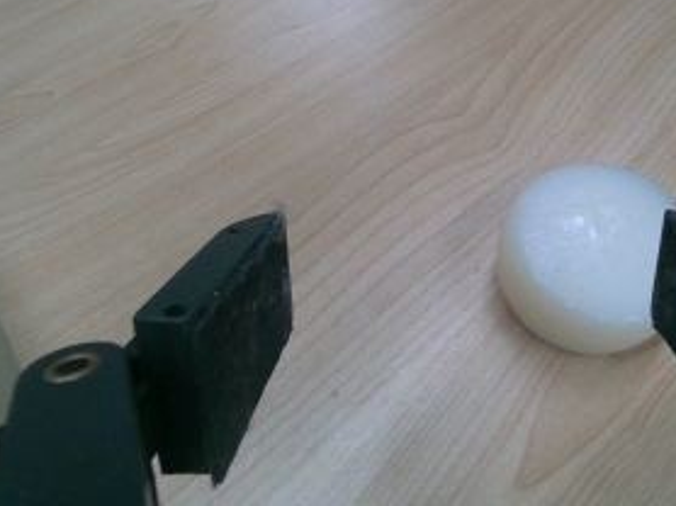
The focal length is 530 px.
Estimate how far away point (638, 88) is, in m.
0.254
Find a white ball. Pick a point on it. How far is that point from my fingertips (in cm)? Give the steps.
Where the fingertips would meet: at (463, 249), depth: about 11.4 cm
White ball: at (579, 234), depth: about 17.2 cm
Forward = object depth - fingertip depth = 17.2 - 11.4 = 5.8 cm
Right of the fingertips: about 4.3 cm
Down from the fingertips: about -0.1 cm
Straight-line distance = sqrt(forward^2 + right^2 + down^2) = sqrt(5.8^2 + 4.3^2 + (-0.1)^2) = 7.2 cm
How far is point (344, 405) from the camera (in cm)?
18.2
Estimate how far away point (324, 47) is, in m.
0.277
